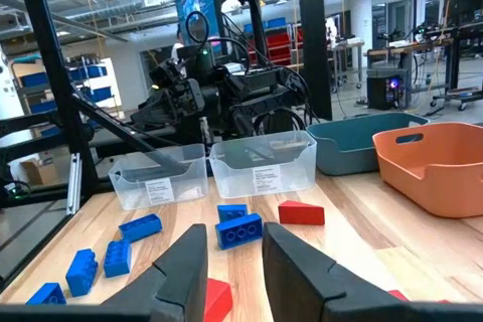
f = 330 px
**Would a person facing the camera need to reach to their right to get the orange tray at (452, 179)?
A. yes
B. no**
B. no

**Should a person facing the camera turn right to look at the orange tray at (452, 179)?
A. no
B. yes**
A. no

